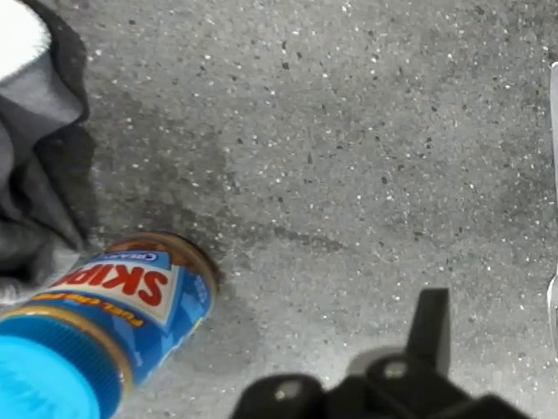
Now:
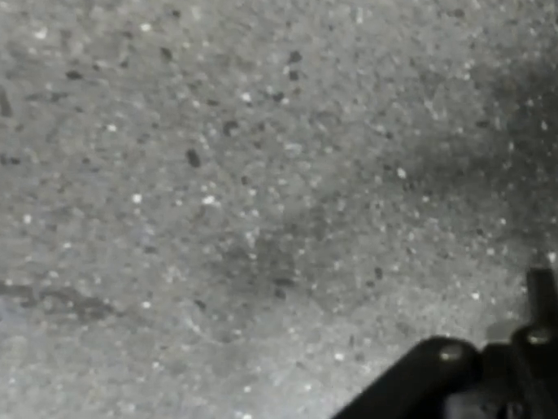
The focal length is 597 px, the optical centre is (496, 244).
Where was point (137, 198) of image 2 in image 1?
[359, 197]
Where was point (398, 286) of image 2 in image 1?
[468, 236]
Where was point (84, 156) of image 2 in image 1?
[338, 179]
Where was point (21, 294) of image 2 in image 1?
[303, 239]
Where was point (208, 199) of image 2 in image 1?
[389, 197]
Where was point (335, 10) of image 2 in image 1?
[446, 122]
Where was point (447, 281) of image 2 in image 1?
[491, 233]
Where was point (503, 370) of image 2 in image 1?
on the gripper
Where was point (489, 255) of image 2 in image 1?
[509, 221]
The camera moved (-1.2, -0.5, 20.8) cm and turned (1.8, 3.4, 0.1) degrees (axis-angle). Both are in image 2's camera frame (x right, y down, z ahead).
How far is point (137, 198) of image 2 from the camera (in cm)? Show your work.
Same point in image 1: (359, 197)
Lens distortion: small
Corrected for the turn = (359, 197) rotated by (-1.8, -3.4, -0.1) degrees = (321, 216)
Disparity in x = 321 - 137 = 184 px
Pixels from centre = 321 - 496 = -175 px
Depth = (focal length * move right - pixels from centre * move ahead) / disparity = (597 * (-1.2) - (-175) * 20.8) / 184 = (-716.4 - (-3640)) / 184 = 2923.6 / 184 = 15.9 cm
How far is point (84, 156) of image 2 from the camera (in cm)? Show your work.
Same point in image 1: (338, 179)
Lens distortion: small
Corrected for the turn = (338, 179) rotated by (-1.8, -3.4, -0.1) degrees = (300, 197)
Disparity in x = 300 - 84 = 216 px
Pixels from centre = 300 - 496 = -196 px
Depth = (focal length * move right - pixels from centre * move ahead) / disparity = (597 * (-1.2) - (-196) * 20.8) / 216 = (-716.4 - (-4076.8)) / 216 = 3360.4 / 216 = 15.6 cm
